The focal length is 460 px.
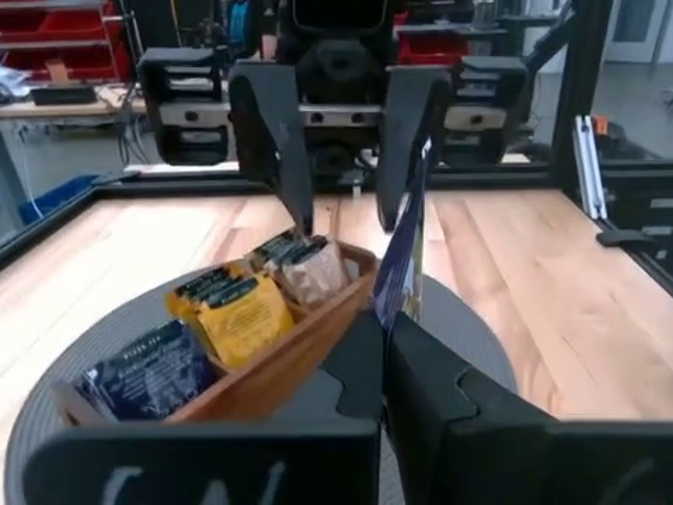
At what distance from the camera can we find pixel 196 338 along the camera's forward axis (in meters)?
0.299

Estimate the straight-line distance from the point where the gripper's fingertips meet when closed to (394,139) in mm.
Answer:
106

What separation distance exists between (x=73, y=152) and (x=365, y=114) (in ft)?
13.217

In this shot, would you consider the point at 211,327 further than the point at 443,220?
No

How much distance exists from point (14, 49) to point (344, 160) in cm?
496.7

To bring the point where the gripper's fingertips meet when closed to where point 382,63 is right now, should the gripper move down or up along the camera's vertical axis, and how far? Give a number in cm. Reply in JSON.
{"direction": "up", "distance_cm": 11.4}

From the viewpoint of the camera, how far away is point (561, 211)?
0.606 meters

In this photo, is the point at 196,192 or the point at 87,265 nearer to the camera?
the point at 87,265

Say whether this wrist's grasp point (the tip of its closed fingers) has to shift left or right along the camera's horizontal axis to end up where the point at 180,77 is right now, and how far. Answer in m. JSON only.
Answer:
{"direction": "left", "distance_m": 0.083}

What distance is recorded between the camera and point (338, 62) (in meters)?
0.217

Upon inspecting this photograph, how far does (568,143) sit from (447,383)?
67.4 cm

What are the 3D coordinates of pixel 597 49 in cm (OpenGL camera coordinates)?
(34.1, 26.4, -58.5)

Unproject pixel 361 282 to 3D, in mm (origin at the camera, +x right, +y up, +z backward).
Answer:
(21, -25, -379)

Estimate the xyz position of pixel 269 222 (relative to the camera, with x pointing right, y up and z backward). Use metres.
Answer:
(-0.090, 0.041, -0.618)

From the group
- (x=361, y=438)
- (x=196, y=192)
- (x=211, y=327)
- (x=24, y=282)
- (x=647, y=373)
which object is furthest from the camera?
(x=196, y=192)

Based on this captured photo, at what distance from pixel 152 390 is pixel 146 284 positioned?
0.801 ft

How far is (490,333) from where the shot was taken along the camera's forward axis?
0.386m

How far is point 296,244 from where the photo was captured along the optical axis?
1.287 ft

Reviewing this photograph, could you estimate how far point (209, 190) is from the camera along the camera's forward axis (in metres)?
0.725

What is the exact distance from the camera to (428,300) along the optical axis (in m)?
0.433

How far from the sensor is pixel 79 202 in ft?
2.248

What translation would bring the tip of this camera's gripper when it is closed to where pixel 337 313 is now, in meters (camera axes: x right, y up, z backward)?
(-0.011, -0.028, -0.248)

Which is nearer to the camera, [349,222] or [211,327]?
[211,327]

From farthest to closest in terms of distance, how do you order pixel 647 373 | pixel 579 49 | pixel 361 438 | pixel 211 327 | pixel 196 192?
1. pixel 196 192
2. pixel 579 49
3. pixel 647 373
4. pixel 211 327
5. pixel 361 438

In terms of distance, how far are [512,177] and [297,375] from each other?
1.653 ft

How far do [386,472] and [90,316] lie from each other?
32.6cm

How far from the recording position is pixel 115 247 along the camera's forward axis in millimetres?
573
